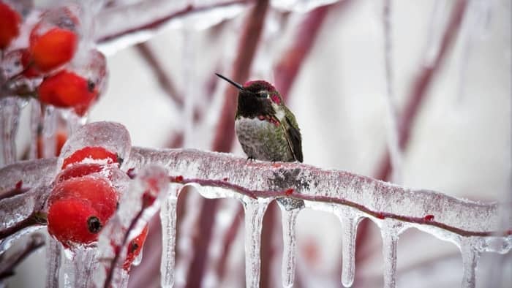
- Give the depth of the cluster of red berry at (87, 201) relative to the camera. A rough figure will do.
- 347 mm
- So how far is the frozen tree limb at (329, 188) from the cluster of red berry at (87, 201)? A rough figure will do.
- 120 mm
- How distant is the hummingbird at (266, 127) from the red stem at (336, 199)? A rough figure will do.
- 143 mm
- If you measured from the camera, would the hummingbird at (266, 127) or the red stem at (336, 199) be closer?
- The red stem
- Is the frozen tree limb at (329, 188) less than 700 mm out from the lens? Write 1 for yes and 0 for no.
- 1
